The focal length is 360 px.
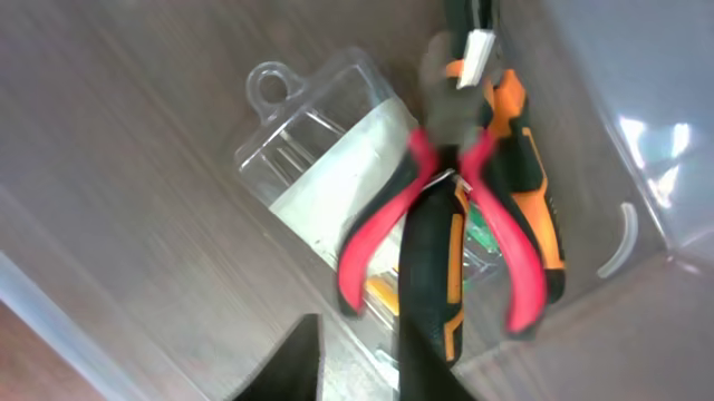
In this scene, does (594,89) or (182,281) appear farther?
(182,281)

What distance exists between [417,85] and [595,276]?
0.441 feet

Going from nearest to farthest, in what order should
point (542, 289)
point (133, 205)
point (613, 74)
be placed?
point (542, 289) < point (613, 74) < point (133, 205)

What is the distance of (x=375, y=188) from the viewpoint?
0.142m

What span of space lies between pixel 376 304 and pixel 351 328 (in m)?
0.020

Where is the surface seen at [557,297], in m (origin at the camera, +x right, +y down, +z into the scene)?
(0.092, 0.045, 0.162)

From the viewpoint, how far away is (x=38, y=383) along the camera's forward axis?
8.28 inches

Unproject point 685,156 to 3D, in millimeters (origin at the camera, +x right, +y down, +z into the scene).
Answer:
(156, -20, 169)

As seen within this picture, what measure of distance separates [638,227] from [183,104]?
23.0cm

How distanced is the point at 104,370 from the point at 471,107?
0.240 m

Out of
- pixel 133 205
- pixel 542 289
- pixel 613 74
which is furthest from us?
pixel 133 205

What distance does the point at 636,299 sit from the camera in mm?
189

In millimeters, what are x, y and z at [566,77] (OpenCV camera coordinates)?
(98, -56, 165)

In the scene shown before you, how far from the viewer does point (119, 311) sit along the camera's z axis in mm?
196

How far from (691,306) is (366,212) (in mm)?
191

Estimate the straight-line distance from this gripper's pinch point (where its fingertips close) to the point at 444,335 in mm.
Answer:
33

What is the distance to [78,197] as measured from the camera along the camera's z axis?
180mm

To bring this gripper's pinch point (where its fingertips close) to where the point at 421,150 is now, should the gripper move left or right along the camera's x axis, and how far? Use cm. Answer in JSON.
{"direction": "right", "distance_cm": 2.2}

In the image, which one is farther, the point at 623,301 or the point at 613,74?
the point at 623,301

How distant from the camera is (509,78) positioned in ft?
0.462

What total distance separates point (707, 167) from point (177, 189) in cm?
25.5

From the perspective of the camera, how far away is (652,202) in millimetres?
175

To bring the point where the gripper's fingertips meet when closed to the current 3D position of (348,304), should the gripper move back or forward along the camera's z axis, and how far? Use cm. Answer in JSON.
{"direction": "forward", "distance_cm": 4.5}

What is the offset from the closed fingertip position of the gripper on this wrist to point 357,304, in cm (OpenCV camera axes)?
(0.2, 0.6, 4.4)

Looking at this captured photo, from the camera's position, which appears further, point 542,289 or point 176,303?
point 176,303

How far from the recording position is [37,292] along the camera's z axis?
0.194m

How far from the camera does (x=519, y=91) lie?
0.465ft
